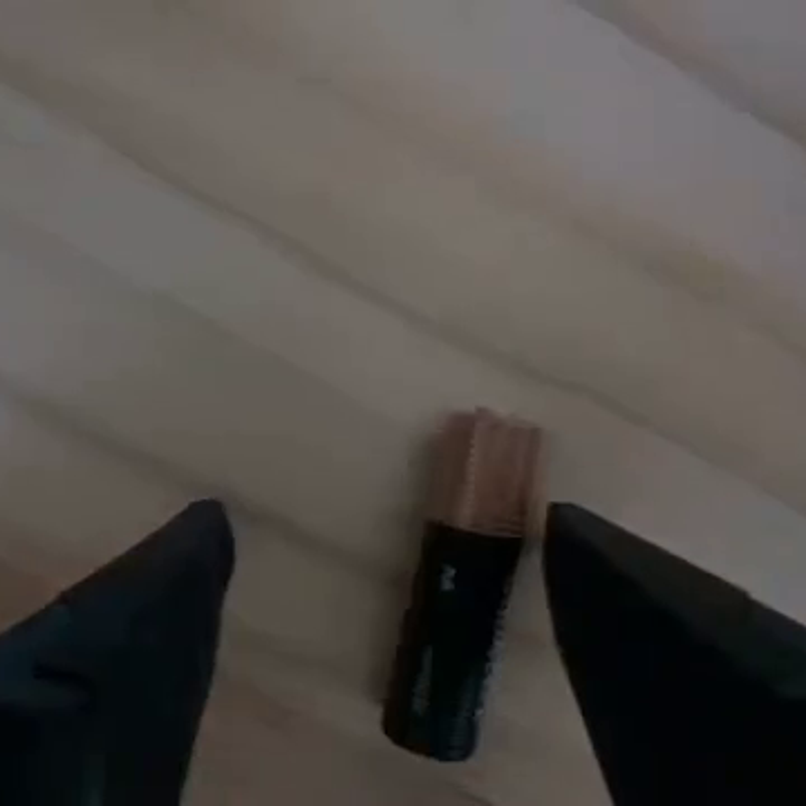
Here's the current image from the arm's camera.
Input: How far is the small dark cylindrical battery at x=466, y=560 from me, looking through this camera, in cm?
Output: 9.7
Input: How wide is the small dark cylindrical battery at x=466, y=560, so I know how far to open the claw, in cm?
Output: 1.2
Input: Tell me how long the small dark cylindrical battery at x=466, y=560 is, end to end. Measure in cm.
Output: 3.0
